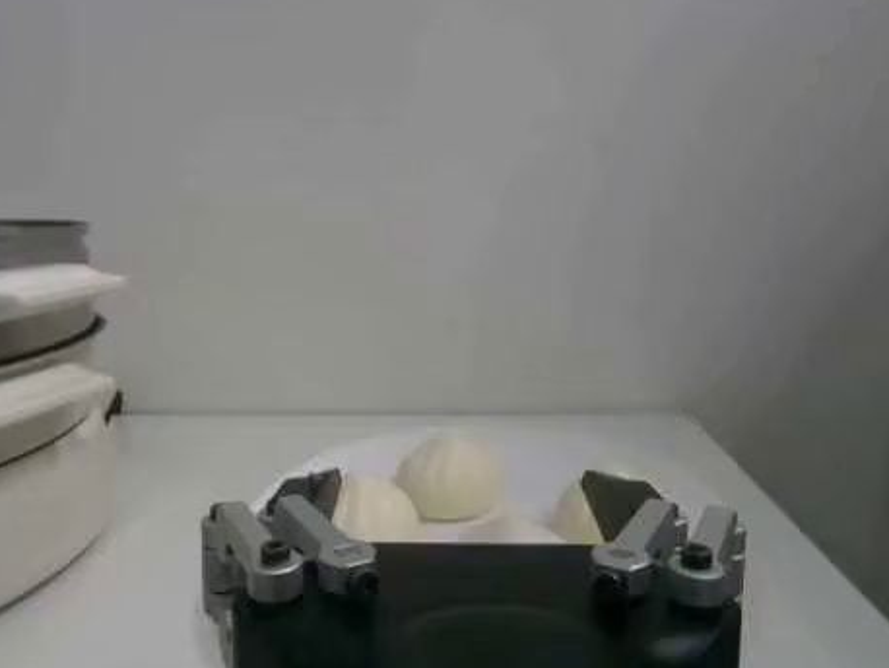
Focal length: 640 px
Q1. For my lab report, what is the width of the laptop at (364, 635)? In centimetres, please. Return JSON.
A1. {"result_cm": null}

